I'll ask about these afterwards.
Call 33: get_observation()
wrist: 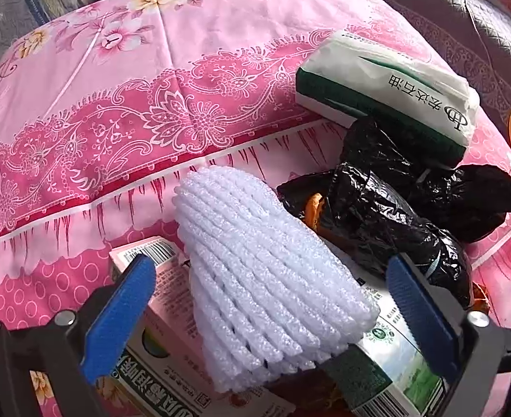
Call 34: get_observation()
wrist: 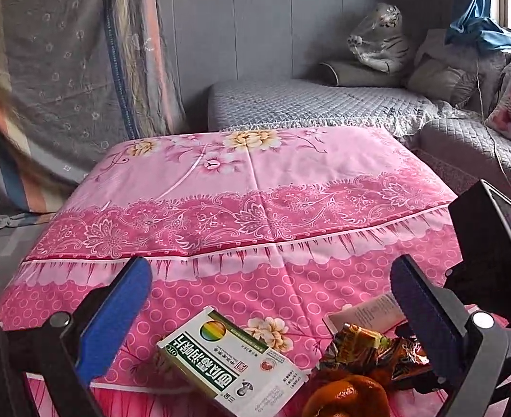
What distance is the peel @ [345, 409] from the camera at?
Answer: about 16.9 cm
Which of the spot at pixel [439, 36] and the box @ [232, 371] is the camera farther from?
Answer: the spot at pixel [439, 36]
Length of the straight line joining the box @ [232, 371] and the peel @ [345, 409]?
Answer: about 9.2 cm
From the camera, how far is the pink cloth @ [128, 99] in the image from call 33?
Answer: about 27.7 cm
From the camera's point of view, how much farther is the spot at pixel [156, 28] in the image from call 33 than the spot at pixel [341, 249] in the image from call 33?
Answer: about 16.6 cm
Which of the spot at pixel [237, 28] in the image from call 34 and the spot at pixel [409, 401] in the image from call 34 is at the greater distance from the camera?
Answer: the spot at pixel [237, 28] in the image from call 34
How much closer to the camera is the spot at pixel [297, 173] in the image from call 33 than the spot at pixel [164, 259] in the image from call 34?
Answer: 13.1 cm
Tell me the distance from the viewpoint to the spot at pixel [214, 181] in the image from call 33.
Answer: about 16.9 cm
